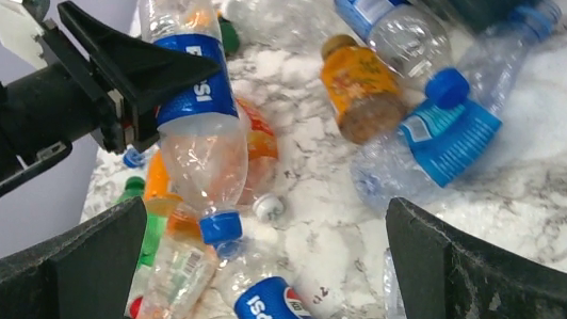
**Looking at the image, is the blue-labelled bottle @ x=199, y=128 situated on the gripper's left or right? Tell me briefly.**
Left, judging by the image.

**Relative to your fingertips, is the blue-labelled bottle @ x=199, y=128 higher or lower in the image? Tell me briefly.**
In the image, the blue-labelled bottle @ x=199, y=128 appears higher than the fingertips.

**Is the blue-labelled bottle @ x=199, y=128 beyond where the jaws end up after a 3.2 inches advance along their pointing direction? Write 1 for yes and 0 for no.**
1

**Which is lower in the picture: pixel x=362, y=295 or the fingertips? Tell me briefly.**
In the picture, pixel x=362, y=295 appears lower than the fingertips.

